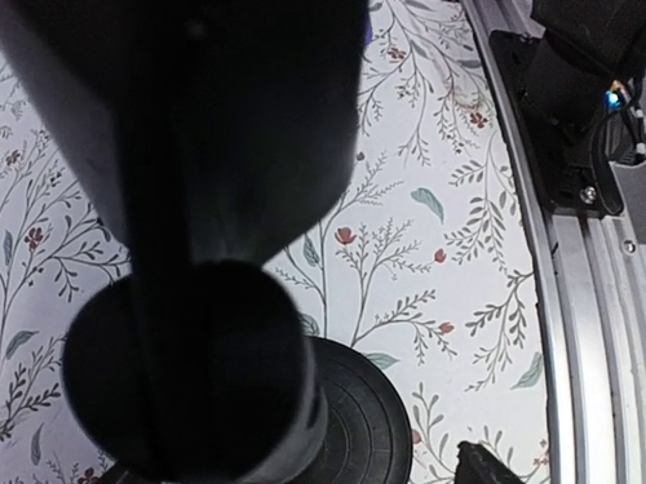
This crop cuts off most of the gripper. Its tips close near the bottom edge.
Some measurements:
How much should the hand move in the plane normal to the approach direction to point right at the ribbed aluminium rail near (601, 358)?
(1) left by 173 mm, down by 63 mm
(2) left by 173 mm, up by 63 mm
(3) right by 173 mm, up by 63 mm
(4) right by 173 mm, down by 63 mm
(4) right by 173 mm, down by 63 mm

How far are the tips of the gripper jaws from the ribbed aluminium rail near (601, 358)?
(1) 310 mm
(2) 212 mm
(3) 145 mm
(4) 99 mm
(2) 212 mm

